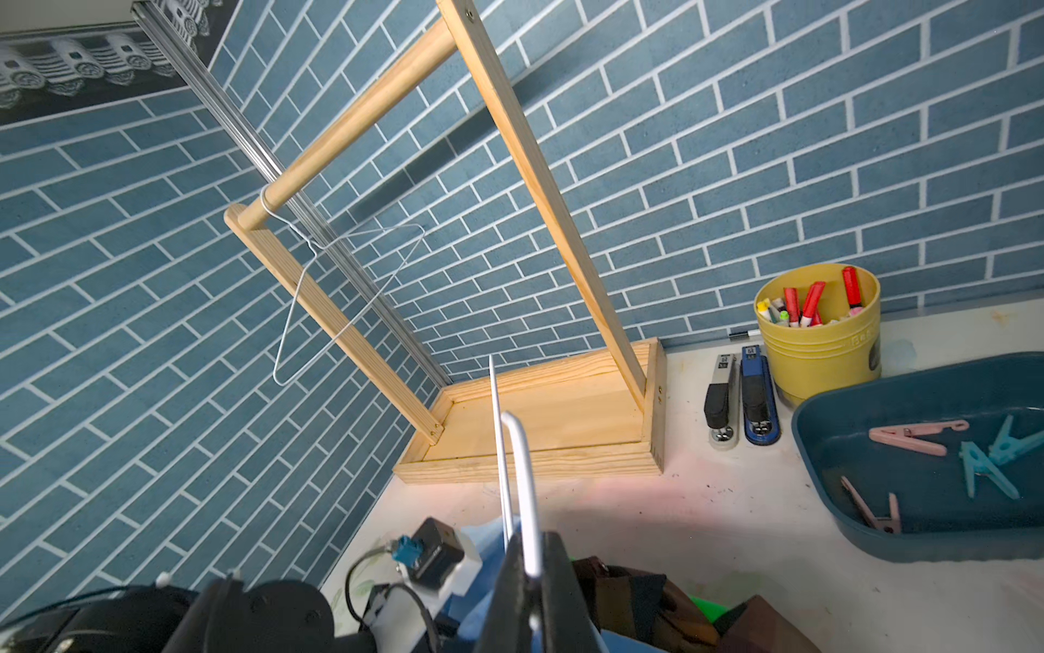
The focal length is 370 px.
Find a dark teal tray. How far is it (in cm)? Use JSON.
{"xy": [922, 402], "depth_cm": 40.1}
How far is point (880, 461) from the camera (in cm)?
40.7
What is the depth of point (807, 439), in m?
0.437
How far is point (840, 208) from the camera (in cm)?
49.6
